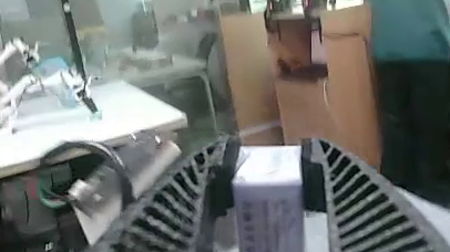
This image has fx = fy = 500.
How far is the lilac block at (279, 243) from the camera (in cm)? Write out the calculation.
Real span ~ 1.6 cm
Edges: (238, 245), (304, 242)
Span in the image = sqrt((304 - 238)**2 + (245 - 242)**2) = 66 px
Distance = focal length * real span / span in the image = 500 * 1.6 / 66 = 12.1 cm
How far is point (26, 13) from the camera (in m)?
2.203
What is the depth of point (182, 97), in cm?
250.3
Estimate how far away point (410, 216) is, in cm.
9.8
